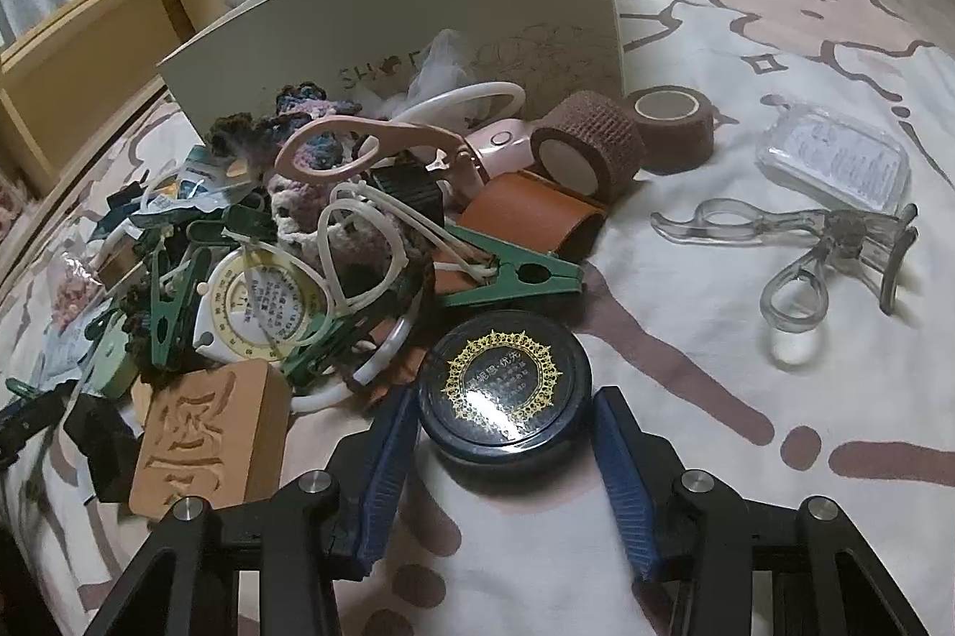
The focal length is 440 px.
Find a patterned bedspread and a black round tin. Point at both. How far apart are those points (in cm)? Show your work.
Patterned bedspread: at (871, 413), depth: about 9.3 cm
Black round tin: at (503, 387), depth: about 11.0 cm
Gap across the image: about 10.8 cm
Depth gap = 11.0 - 9.3 = 1.7 cm
Straight-line distance = sqrt(gap across the image^2 + depth gap^2) = sqrt(10.8^2 + 1.7^2) = 10.9 cm
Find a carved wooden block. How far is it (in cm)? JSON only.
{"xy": [216, 426], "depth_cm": 12.0}
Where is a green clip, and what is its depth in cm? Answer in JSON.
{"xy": [528, 274], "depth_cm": 14.2}
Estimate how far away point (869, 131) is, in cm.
16.4
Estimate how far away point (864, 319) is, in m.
0.112
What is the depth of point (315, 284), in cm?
15.1
